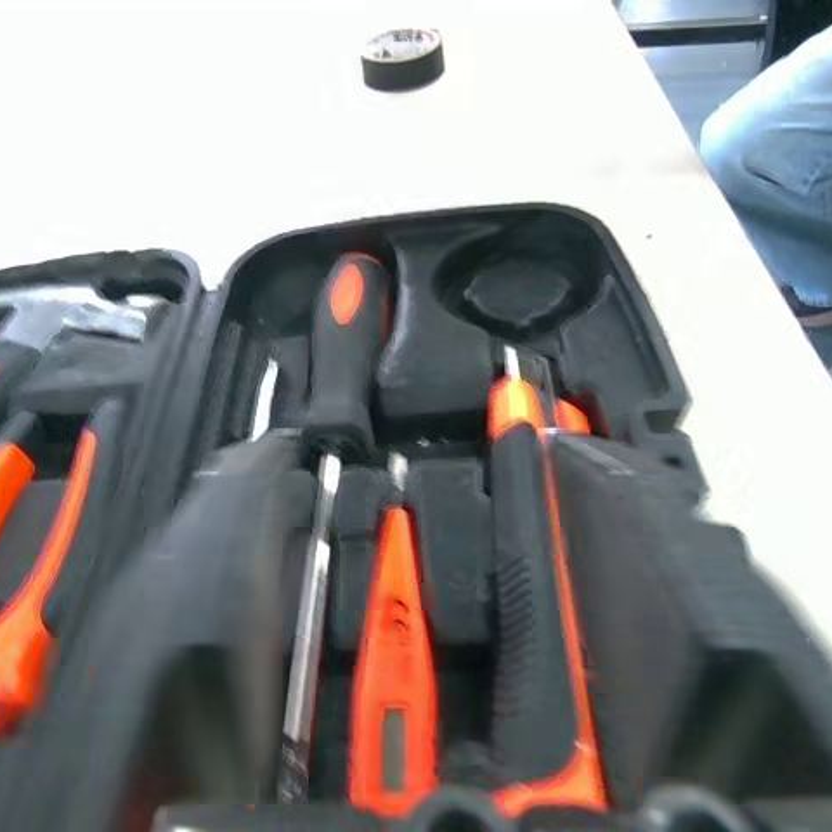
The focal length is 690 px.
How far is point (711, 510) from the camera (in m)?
0.19
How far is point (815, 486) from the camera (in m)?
0.19
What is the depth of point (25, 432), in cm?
22.3
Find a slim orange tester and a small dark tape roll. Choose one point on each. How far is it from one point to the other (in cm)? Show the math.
Slim orange tester: at (389, 659), depth: about 15.3 cm
Small dark tape roll: at (403, 58), depth: about 39.1 cm
Difference in the image plane: about 26.3 cm
Depth difference = 39.1 - 15.3 = 23.8 cm
Straight-line distance = sqrt(difference in the image plane^2 + depth difference^2) = sqrt(26.3^2 + 23.8^2) = 35.5 cm
